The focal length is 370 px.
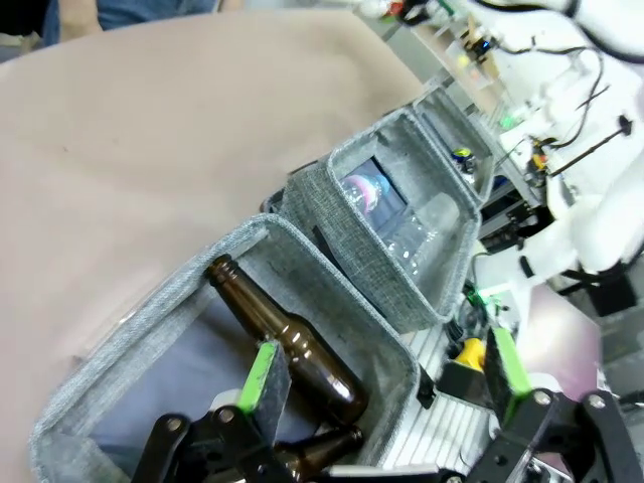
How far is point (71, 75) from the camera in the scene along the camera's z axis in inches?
12.87

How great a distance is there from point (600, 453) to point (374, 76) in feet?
2.67

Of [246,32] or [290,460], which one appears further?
[246,32]

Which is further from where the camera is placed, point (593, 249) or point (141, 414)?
point (593, 249)

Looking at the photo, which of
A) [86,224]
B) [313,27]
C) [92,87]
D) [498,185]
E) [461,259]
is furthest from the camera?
[498,185]

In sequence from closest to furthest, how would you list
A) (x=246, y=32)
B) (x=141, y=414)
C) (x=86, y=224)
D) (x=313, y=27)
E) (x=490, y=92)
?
(x=141, y=414) < (x=86, y=224) < (x=246, y=32) < (x=313, y=27) < (x=490, y=92)

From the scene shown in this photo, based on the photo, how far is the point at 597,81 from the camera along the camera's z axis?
122.2 cm

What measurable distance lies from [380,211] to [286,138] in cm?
17.3

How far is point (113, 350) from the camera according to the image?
19.4 centimetres

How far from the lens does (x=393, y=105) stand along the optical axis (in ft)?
2.43

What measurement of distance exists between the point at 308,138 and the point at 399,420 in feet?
1.31

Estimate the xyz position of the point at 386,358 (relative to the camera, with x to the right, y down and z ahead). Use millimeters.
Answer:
(66, 115, 360)

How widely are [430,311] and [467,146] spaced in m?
0.60

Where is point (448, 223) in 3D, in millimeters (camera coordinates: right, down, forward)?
(210, -39, 586)

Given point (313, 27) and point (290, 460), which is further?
point (313, 27)

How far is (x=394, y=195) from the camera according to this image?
1.874ft

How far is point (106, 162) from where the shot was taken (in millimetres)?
323

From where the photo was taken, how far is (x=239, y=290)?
0.28 m

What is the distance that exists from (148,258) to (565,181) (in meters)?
2.67

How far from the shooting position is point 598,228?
590mm

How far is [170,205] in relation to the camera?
1.149 feet

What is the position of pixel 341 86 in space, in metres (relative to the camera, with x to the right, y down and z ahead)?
(0.036, -0.305, 0.646)

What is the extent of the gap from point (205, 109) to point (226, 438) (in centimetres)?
43.1
